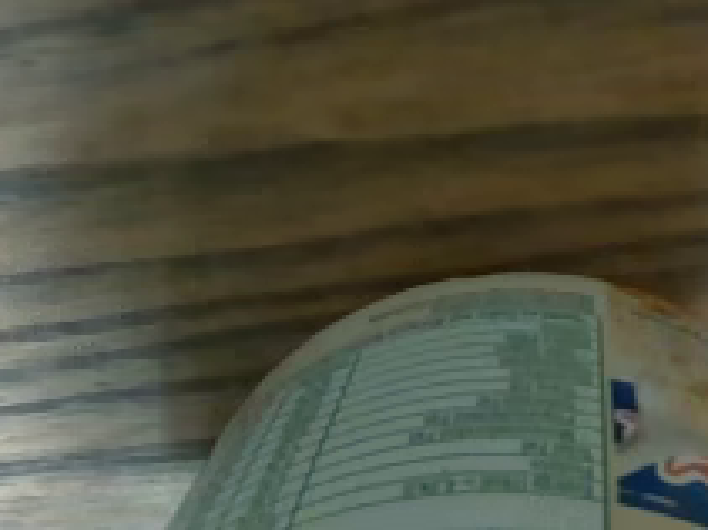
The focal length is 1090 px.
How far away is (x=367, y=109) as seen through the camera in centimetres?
10.2

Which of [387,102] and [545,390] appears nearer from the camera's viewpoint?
[545,390]

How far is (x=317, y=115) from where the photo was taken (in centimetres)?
10.3

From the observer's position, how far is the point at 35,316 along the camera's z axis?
4.54 inches

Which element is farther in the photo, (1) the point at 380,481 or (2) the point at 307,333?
(2) the point at 307,333

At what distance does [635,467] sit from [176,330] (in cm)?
5.6

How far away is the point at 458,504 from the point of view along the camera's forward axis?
6.9 cm

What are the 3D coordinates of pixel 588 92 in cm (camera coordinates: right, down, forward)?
(2.1, -1.6, 9.7)

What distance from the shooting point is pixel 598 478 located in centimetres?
7.0

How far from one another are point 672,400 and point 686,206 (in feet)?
0.081

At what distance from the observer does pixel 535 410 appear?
0.255 feet

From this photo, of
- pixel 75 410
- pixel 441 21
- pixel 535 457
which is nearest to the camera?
pixel 535 457

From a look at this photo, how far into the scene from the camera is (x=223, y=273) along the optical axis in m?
0.110

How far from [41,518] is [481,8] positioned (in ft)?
0.237

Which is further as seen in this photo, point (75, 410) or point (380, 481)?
point (75, 410)

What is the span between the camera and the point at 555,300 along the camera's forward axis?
96 millimetres

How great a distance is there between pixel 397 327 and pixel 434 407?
0.018m

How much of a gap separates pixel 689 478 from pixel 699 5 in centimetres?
4.4

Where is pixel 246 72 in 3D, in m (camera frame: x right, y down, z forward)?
(-0.009, -0.017, 0.102)

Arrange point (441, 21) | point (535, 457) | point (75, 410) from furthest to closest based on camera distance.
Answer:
point (75, 410), point (441, 21), point (535, 457)

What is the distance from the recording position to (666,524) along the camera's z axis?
2.62 inches

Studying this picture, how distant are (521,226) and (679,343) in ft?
0.064

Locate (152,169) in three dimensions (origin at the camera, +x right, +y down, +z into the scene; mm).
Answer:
(-18, -9, 107)
